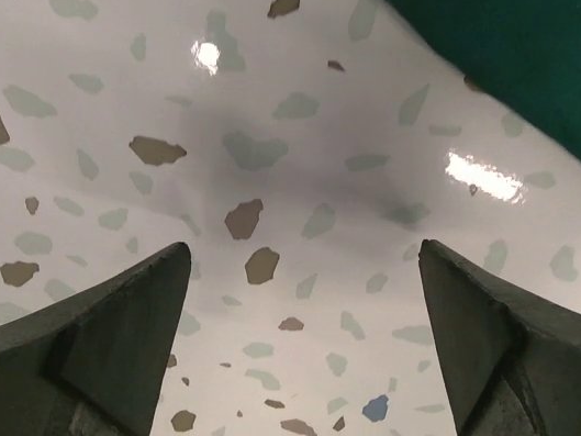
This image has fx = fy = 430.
lateral offset of the green cloth near x=547, y=2 from the gripper fingers? Tell me briefly.
Roughly 0.070 meters right for the green cloth near x=547, y=2.

How far ahead of the fingertips, in the direction they point, is the green cloth near x=547, y=2? Tell me briefly.
About 0.035 meters.

